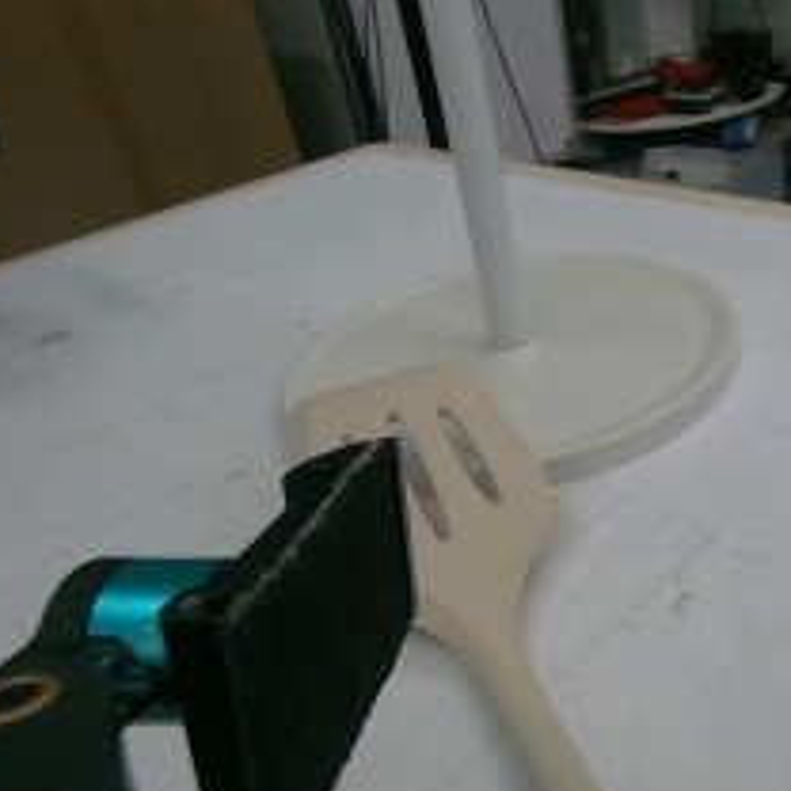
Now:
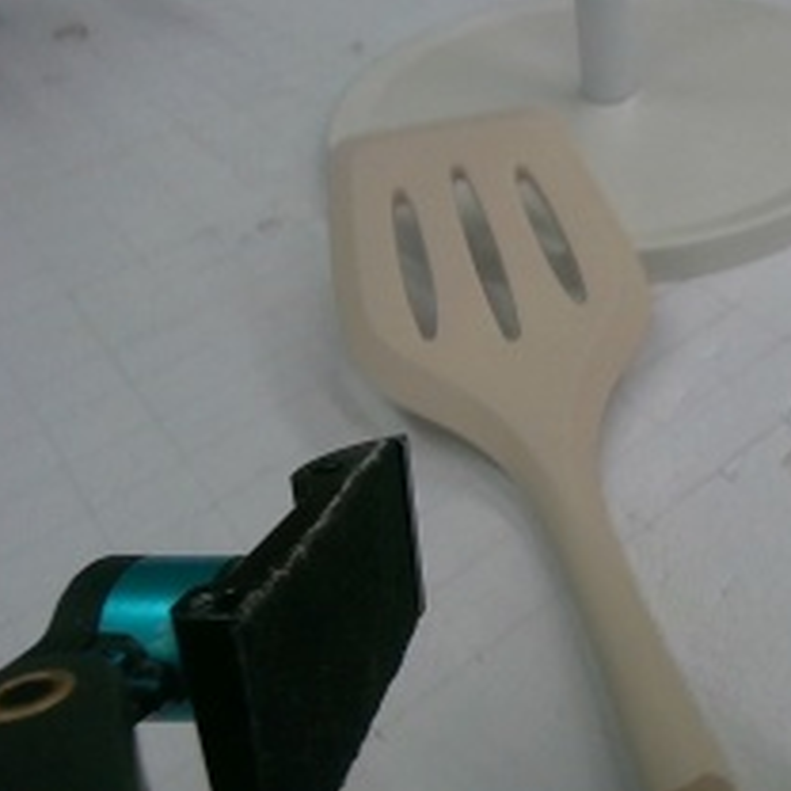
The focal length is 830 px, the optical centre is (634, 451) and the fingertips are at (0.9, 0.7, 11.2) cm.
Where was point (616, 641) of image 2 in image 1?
[543, 764]
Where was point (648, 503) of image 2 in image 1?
[565, 656]
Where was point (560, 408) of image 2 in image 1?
[487, 589]
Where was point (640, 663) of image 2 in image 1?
[563, 777]
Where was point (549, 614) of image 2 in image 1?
[488, 754]
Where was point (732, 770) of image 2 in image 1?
out of view
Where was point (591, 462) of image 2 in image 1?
[515, 627]
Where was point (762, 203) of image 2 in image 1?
[638, 412]
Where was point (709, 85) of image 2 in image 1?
[592, 325]
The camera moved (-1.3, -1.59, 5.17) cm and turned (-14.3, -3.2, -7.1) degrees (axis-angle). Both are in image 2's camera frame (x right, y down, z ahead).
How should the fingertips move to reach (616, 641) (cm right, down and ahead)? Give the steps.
Same point in image 1: (543, 764)
Lens distortion: small
Without the rotation = (543, 764) rotated by (14.3, 3.2, 7.1) degrees = (570, 533)
Parallax in y = 533 - 641 = -108 px
Pixels from centre = 533 - 451 = 82 px
Depth = (focal length * move down - pixels from centre * move ahead) / parallax = (830 * (-1.59) - 82 * 5.17) / (-108) = (-1319.7 - 423.94) / (-108) = -1743.64 / (-108) = 16.1 cm
Right of the camera = (x - centre x) * depth / focal length = (616 - 634) * 16.1 / 830 = -0.3 cm
Down from the camera = (y - centre y) * depth / focal length = (641 - 451) * 16.1 / 830 = 3.7 cm
From the fingertips = (right, down, depth) - fingertips = (-0.3, 3.7, 16.1) - (0.9, 0.7, 11.2) = (-1.2, 3.0, 4.9) cm
If I closed now, would that point be between the fingertips? no
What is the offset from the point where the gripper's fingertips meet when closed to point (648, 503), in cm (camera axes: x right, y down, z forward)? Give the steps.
Same point in image 1: (565, 656)
Lens distortion: small
Without the rotation = (565, 656) rotated by (14.3, 3.2, 7.1) degrees = (602, 438)
Parallax in y = 438 - 503 = -65 px
Pixels from centre = 438 - 451 = -13 px
Depth = (focal length * move down - pixels from centre * move ahead) / parallax = (830 * (-1.59) - (-13) * 5.17) / (-65) = (-1319.7 - (-67.21)) / (-65) = -1252.49 / (-65) = 19.3 cm
Right of the camera = (x - centre x) * depth / focal length = (648 - 634) * 19.3 / 830 = 0.3 cm
Down from the camera = (y - centre y) * depth / focal length = (503 - 451) * 19.3 / 830 = 1.2 cm
From the fingertips = (right, down, depth) - fingertips = (0.3, 1.2, 19.3) - (0.9, 0.7, 11.2) = (-0.6, 0.5, 8.1) cm
If I closed now, would that point be between the fingertips? no
